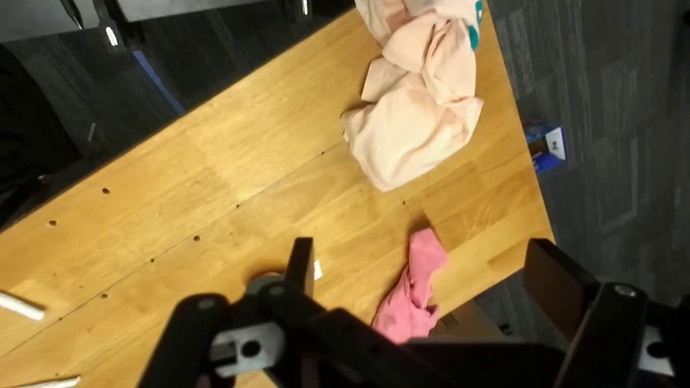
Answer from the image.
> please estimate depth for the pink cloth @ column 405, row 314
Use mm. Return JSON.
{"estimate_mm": 725}
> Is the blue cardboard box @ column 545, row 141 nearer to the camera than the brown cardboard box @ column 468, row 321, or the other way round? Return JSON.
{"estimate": "brown cardboard box"}
